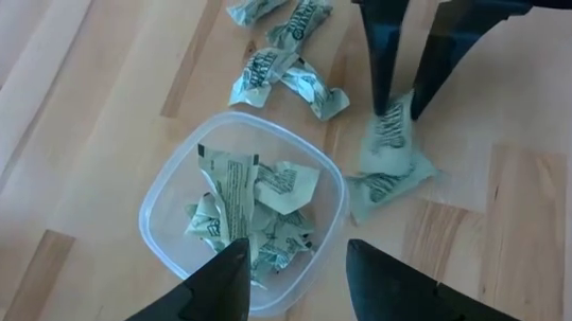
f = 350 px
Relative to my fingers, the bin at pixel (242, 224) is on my left.
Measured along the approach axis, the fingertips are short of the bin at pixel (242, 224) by 5.4 centimetres.
